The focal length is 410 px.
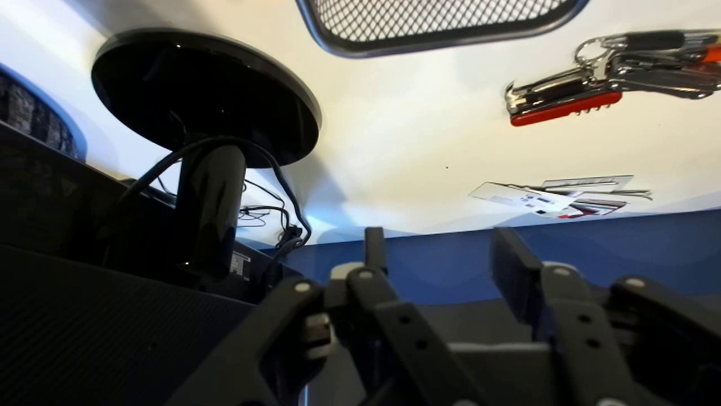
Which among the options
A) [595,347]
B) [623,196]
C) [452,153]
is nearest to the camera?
[595,347]

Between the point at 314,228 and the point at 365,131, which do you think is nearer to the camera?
the point at 365,131

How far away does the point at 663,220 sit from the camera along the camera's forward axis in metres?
0.61

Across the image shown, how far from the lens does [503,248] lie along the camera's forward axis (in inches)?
6.17

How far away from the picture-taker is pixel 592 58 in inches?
12.24

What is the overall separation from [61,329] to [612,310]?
25.3 cm

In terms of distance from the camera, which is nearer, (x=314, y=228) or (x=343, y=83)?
(x=343, y=83)

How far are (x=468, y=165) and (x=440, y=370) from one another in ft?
1.39

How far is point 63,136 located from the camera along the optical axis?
423mm

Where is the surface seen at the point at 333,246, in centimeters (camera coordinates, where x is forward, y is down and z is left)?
(79.9, 7.9, 5.8)

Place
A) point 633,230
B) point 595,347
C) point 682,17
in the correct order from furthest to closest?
point 633,230 > point 682,17 > point 595,347

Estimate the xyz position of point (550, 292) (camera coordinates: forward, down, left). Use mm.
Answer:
(114, 24, -51)

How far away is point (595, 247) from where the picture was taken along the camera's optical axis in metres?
0.63

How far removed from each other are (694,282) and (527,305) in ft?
2.00

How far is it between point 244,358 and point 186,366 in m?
0.25

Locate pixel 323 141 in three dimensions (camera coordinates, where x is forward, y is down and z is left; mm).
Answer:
(436, -68, 42)

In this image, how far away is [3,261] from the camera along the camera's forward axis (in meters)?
0.20

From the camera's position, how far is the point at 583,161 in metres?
0.47

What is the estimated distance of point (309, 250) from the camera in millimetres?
816

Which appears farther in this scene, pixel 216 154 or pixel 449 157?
pixel 449 157

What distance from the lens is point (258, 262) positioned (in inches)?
18.85

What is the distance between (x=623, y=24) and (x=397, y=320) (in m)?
0.30

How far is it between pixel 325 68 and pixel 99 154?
0.33m
